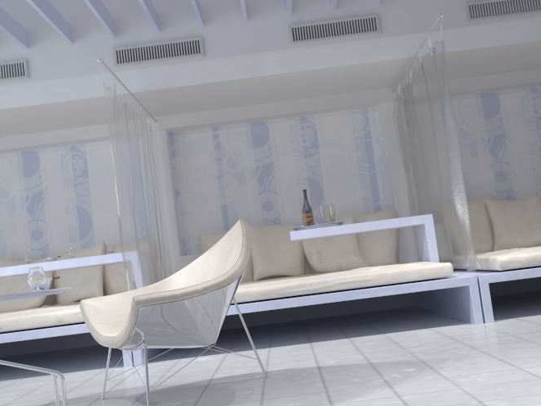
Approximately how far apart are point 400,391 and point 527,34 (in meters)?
3.93

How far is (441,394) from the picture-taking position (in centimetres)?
257

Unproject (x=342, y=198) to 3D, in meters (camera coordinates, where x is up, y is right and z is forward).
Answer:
(0.05, 0.67, 6.83)

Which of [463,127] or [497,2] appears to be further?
[463,127]

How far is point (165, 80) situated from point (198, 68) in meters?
0.28

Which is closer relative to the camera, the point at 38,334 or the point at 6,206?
the point at 38,334

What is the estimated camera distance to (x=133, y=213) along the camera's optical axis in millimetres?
5093

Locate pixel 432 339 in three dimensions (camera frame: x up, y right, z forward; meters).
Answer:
(-0.76, 0.90, 4.05)

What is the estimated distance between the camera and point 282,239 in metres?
6.51

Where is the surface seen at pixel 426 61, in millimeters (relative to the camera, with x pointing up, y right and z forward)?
(1010, 1111, 5182)

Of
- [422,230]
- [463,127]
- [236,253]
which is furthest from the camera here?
[463,127]

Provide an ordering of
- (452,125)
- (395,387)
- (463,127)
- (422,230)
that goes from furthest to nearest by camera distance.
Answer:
(463,127), (422,230), (452,125), (395,387)

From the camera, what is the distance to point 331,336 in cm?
485

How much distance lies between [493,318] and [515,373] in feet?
5.91

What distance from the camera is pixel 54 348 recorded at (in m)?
6.57

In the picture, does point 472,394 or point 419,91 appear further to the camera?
point 419,91

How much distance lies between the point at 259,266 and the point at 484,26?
2706mm

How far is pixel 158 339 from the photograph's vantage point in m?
2.98

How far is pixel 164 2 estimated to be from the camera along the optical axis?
5785mm

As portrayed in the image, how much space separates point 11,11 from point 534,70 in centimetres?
459

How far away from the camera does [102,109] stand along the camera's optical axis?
6154 millimetres

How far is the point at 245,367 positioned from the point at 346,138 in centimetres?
347

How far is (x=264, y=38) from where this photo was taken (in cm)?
575
